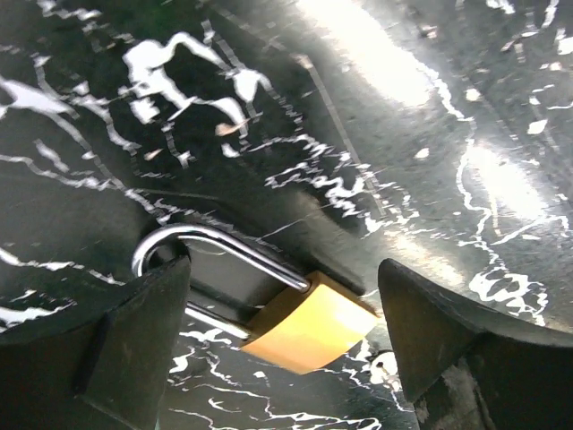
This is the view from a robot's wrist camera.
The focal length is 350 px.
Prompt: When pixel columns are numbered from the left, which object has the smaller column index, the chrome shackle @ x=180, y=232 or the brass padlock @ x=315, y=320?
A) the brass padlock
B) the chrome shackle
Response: B)

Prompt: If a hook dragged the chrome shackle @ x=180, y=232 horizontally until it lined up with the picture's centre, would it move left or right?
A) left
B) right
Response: B)

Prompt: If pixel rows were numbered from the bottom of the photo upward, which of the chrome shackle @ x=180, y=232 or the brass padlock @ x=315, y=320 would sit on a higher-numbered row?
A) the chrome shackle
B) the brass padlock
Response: A)

